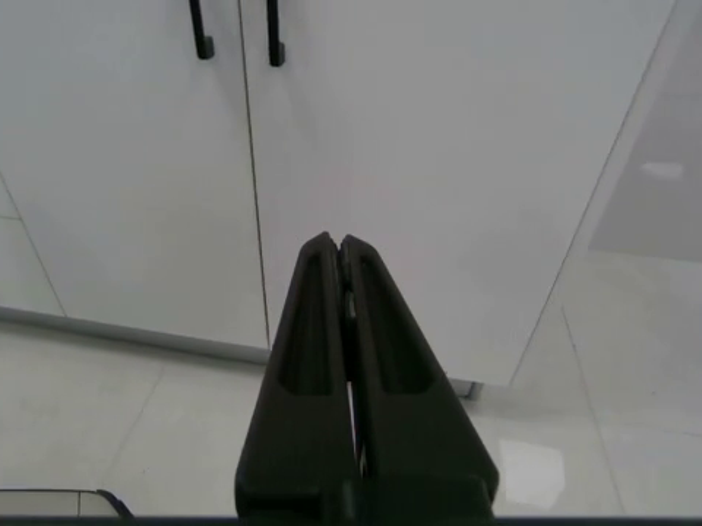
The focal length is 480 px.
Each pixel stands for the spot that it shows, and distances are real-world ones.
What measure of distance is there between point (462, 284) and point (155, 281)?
0.462 metres

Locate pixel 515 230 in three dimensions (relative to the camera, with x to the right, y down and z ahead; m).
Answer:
(0.193, -0.038, 0.584)

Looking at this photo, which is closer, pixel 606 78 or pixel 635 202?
pixel 606 78

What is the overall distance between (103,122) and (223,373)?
1.614ft

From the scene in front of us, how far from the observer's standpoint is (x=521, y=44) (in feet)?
1.508

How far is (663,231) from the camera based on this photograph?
1222 millimetres

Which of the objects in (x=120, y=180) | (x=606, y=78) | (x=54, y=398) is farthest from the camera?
(x=54, y=398)

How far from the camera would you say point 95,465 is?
0.723 meters

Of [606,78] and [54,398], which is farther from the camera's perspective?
[54,398]

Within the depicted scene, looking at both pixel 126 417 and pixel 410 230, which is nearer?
pixel 410 230

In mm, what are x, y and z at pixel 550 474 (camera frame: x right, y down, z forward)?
(308, 328, 766)

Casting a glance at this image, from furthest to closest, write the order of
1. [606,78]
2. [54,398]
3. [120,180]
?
[54,398], [120,180], [606,78]

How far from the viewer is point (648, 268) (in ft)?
3.740

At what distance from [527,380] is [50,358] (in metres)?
0.898

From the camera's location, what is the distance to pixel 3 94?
56.4 cm

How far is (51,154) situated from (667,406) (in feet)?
3.500

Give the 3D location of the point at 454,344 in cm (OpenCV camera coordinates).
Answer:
(15.0, 12.1, 71.9)

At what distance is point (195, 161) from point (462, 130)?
1.053 ft

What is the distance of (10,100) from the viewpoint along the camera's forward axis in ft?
1.862

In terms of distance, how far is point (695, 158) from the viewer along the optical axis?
1.107m

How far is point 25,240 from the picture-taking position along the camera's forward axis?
28.29 inches

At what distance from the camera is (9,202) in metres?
0.675

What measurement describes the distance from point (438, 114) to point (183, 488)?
64.1 cm
